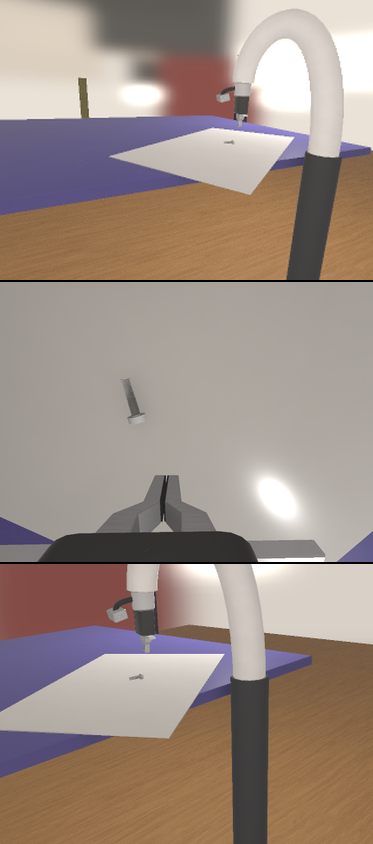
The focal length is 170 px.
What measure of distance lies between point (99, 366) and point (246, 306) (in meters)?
0.128

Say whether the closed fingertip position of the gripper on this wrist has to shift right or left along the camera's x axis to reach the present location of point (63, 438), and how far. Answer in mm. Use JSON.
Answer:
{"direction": "left", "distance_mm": 100}

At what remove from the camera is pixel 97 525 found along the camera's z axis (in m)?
0.182

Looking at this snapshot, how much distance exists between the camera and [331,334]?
143mm

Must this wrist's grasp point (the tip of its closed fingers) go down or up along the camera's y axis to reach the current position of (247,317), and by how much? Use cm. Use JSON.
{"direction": "up", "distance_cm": 12.1}

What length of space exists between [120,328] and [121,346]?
13mm

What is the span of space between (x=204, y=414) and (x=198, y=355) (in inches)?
2.02

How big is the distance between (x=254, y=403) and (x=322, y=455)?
0.303ft

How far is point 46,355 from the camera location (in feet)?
0.449

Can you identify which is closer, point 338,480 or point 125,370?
point 125,370

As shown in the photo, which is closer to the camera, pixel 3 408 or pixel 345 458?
pixel 3 408

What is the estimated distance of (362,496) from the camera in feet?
0.619

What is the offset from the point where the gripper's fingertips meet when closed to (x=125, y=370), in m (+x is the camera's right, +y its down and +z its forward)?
(-0.039, -0.080, 0.041)

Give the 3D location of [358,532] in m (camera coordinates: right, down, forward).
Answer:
(0.204, 0.131, 0.202)

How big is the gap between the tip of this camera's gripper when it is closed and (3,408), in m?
0.159

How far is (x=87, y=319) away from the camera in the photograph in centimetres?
13.2

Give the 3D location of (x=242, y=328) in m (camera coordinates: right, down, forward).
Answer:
(0.046, -0.076, 0.139)

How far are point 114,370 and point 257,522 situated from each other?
215 millimetres

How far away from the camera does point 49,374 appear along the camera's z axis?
0.141m

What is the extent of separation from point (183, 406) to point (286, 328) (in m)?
0.106

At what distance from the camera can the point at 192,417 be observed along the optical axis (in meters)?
0.156

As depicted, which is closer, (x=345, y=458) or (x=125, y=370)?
(x=125, y=370)

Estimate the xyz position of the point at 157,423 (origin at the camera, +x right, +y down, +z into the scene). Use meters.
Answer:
(-0.027, 0.002, 0.156)

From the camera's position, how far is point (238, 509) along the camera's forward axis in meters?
0.185

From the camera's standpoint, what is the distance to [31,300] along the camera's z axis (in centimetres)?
12.7
